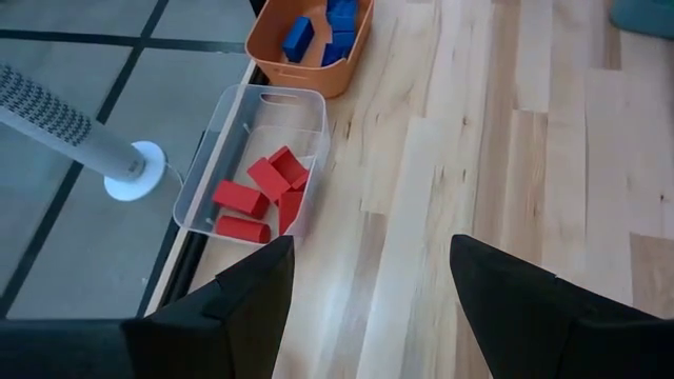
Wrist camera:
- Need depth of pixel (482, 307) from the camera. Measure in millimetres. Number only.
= 87
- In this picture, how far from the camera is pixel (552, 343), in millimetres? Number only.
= 63
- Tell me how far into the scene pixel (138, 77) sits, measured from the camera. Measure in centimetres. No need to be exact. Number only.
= 177
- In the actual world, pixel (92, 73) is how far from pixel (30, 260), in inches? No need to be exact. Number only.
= 40
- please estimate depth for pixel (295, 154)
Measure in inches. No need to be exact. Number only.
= 19
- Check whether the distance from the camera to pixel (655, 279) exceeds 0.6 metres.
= No
